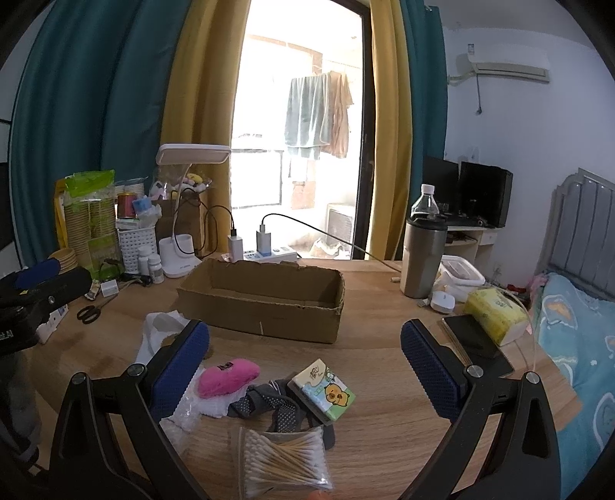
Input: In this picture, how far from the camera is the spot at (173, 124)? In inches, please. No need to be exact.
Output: Roughly 23 inches from the viewpoint.
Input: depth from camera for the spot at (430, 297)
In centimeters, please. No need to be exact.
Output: Depth: 43 centimeters.
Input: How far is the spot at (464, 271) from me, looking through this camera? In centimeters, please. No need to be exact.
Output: Close to 51 centimeters.
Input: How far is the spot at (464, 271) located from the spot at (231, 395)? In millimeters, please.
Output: Around 583 millimeters, point to point.
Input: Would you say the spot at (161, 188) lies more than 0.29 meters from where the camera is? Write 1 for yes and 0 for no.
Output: 1
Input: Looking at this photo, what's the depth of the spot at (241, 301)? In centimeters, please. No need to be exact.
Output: The camera is 32 centimeters from the spot at (241, 301).
